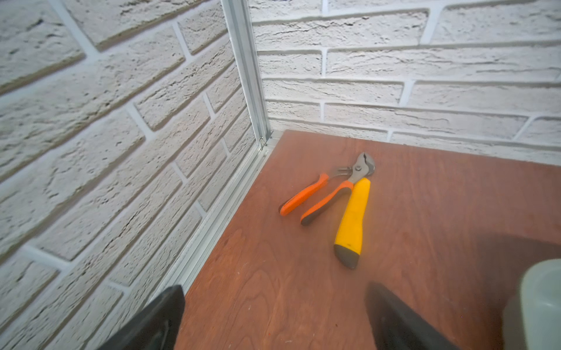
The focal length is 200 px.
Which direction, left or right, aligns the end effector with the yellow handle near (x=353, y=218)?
right
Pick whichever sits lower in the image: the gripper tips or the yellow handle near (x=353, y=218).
the gripper tips
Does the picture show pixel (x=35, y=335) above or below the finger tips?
below
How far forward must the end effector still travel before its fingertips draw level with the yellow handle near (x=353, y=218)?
around 6.9 in
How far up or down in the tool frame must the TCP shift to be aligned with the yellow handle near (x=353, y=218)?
down by 3.7 in
